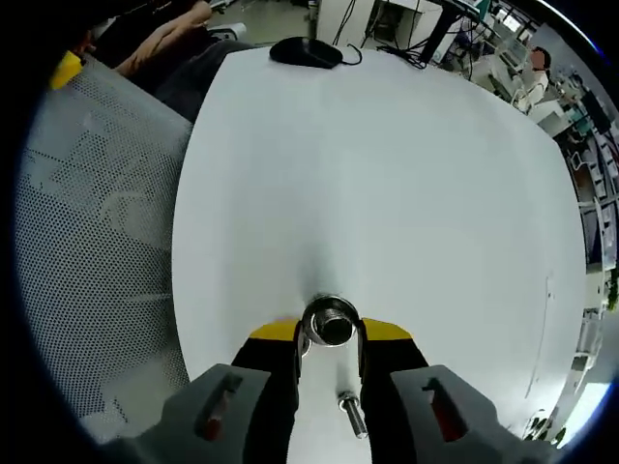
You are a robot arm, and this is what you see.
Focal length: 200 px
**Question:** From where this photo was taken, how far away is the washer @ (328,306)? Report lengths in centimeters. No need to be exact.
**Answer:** 12cm

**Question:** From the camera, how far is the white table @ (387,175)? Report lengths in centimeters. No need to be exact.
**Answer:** 19cm

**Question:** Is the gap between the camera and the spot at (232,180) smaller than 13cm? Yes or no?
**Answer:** no

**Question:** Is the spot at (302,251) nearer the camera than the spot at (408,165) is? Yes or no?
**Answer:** yes

